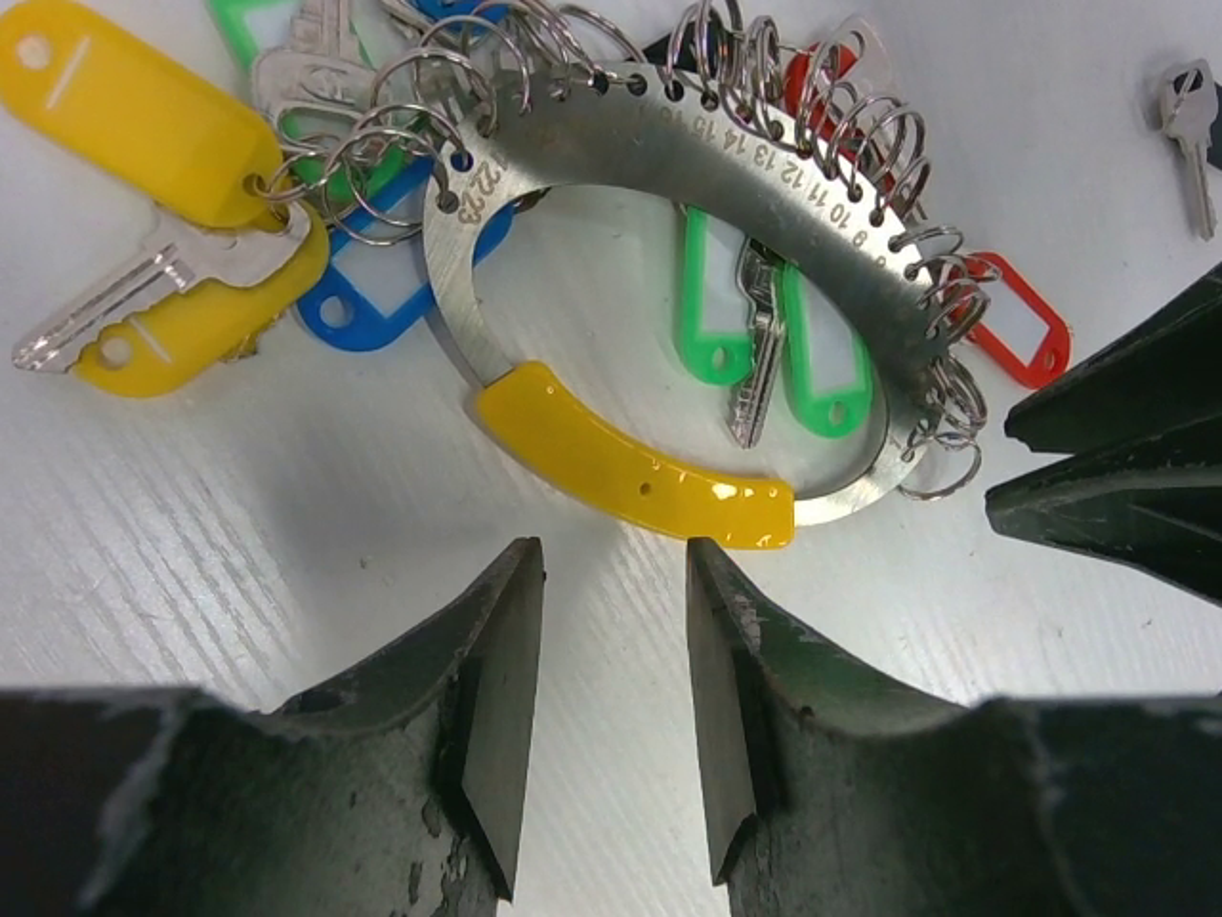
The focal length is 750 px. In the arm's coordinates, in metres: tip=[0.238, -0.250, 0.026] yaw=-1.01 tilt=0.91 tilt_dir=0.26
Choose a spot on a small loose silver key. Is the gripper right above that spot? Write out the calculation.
Small loose silver key: pixel (1188, 117)
Spot straight below the gripper: (583, 542)
Gap right in the picture ≈ 0.193 m
Gap up in the picture ≈ 0.121 m
Picture right, in the arm's axes = (cos(yaw), sin(yaw)) = (cos(-1.01), sin(-1.01)) = (0.532, -0.847)
Picture up, in the arm's axes = (-sin(yaw), cos(yaw)) = (0.847, 0.532)
Move = gap right * picture right + gap up * picture up = 0.193 * (0.532, -0.847) + 0.121 * (0.847, 0.532) = (0.205, -0.099) m
Goal = tip + move = (0.238, -0.250) + (0.205, -0.099) = (0.443, -0.349) m
Distance to move = sqrt(0.205^2 + (-0.099)^2) = 0.228 m
Lined up (within 0.02 m)? 0.228 >= 0.02, so no
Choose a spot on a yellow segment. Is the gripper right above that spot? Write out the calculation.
Yellow segment: pixel (631, 459)
Spot straight below the gripper: (583, 542)
Gap right in the picture ≈ 0.009 m
Gap up in the picture ≈ 0.018 m
Picture right, in the arm's axes = (cos(yaw), sin(yaw)) = (cos(-1.01), sin(-1.01)) = (0.532, -0.847)
Picture up, in the arm's axes = (-sin(yaw), cos(yaw)) = (0.847, 0.532)
Move = gap right * picture right + gap up * picture up = 0.009 * (0.532, -0.847) + 0.018 * (0.847, 0.532) = (0.020, 0.002) m
Goal = tip + move = (0.238, -0.250) + (0.020, 0.002) = (0.258, -0.248) m
Distance to move = sqrt(0.020^2 + 0.002^2) = 0.02010 m
Lined up (within 0.02 m)? 0.02010 >= 0.02, so no
